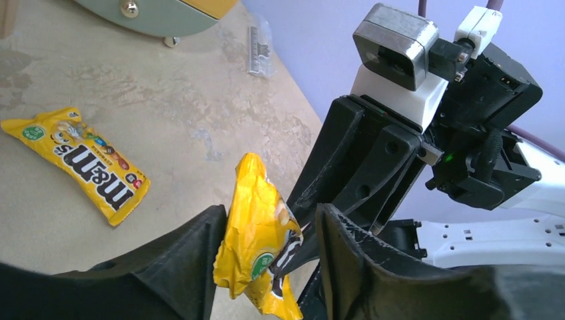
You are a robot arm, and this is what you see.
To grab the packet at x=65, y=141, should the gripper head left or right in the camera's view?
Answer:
Left
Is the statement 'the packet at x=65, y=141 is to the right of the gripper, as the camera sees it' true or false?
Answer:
False
